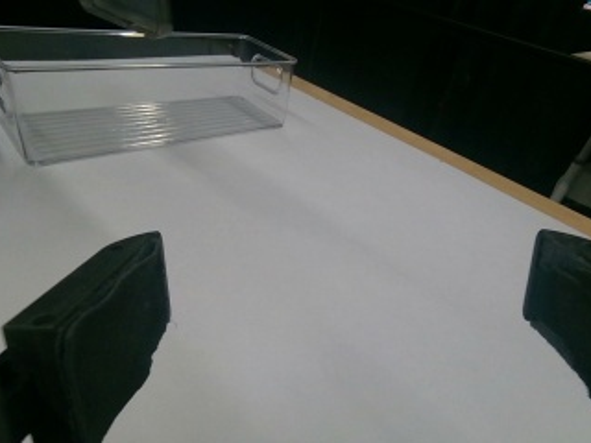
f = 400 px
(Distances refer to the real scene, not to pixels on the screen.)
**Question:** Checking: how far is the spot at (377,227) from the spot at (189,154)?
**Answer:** 180 millimeters

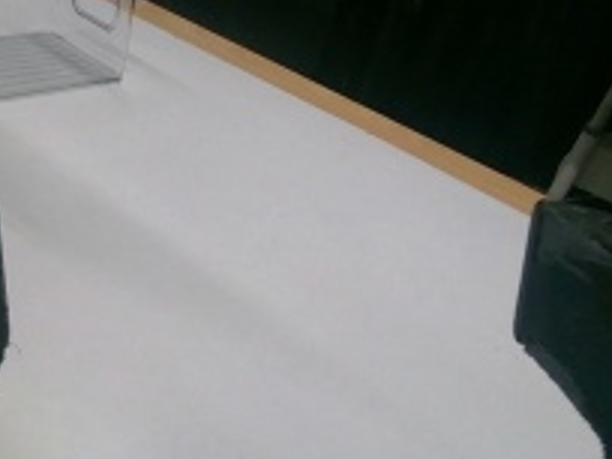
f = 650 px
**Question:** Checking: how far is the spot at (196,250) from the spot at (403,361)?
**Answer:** 107 millimeters

